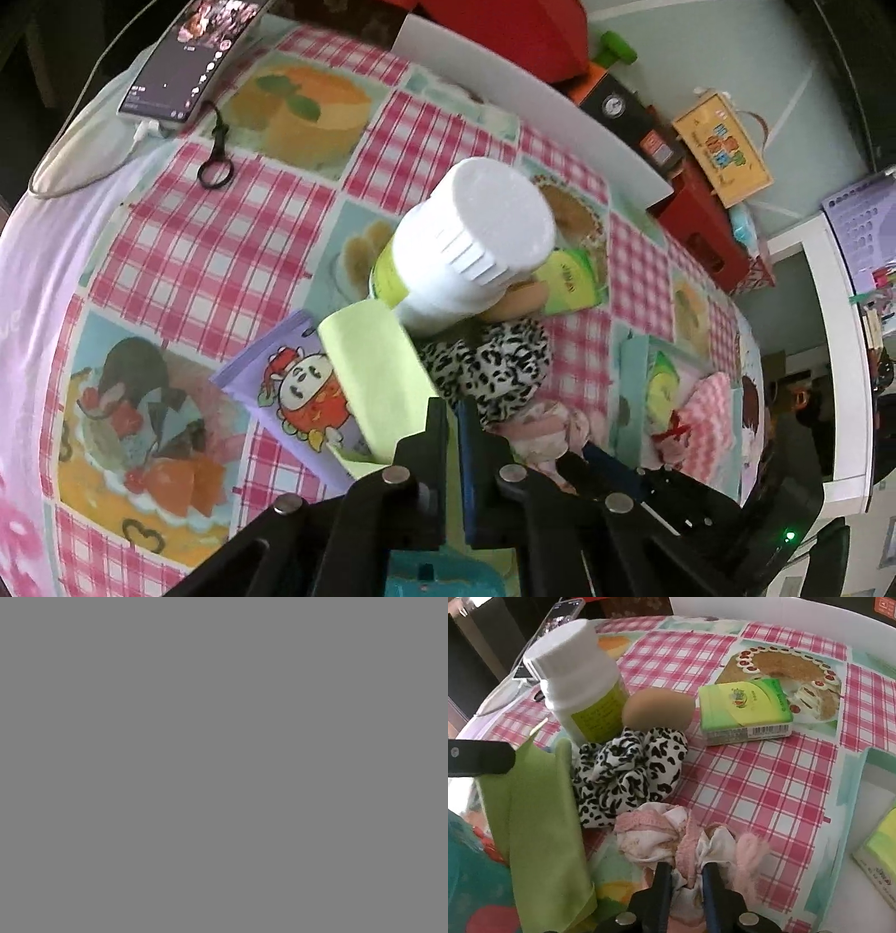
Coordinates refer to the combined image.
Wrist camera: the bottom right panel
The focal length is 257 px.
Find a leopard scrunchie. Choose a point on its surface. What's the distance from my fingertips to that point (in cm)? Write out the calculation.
Where the fingertips would meet: at (685, 873), depth ≈ 12.9 cm
Leopard scrunchie: at (624, 772), depth ≈ 14.5 cm
Ahead = object depth - fingertip depth = 14.5 - 12.9 = 1.6 cm
Right of the fingertips ≈ -3.5 cm
Down from the fingertips ≈ -5.4 cm
Distance = √(ahead² + right² + down²) = √(1.6² + (-3.5)² + (-5.4)²) = 6.6 cm
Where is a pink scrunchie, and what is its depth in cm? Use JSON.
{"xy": [675, 838], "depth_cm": 13.1}
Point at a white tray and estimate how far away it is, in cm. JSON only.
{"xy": [887, 780], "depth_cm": 12.9}
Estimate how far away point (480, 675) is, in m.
0.451
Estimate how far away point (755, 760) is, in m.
0.171
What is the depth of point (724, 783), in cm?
16.7
